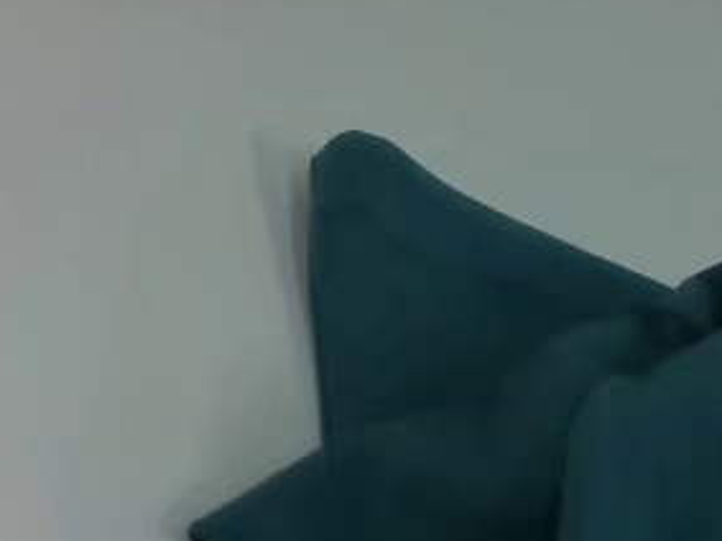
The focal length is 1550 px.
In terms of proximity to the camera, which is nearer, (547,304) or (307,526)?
(307,526)

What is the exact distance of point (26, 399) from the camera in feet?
0.83

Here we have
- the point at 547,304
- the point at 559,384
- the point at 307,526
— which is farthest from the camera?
the point at 547,304

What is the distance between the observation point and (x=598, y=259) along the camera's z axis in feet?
1.19

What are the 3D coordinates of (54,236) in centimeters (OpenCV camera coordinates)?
(-5.6, -0.6, 28.5)

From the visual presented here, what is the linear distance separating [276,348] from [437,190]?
76mm

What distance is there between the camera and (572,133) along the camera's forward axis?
0.43 m

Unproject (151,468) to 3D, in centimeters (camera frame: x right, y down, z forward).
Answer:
(-3.5, 3.3, 25.6)

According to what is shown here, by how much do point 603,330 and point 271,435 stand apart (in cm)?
8.1

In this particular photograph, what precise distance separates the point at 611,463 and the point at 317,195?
105mm

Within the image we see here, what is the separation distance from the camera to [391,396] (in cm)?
29.6

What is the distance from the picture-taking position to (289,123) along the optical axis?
0.36m

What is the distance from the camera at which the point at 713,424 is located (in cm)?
26.5

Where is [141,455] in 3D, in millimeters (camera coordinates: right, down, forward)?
(-36, 31, 256)

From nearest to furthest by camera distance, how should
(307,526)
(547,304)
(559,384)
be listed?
(307,526) < (559,384) < (547,304)

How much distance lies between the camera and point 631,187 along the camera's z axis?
42.8 cm

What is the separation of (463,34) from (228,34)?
0.09 meters

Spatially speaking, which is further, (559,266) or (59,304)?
(559,266)

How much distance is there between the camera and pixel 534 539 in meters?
0.26

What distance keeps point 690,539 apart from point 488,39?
8.94 inches

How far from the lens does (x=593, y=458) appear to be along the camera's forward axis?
0.837ft

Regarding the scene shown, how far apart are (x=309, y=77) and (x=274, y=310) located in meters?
0.09

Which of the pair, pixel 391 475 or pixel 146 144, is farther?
pixel 146 144
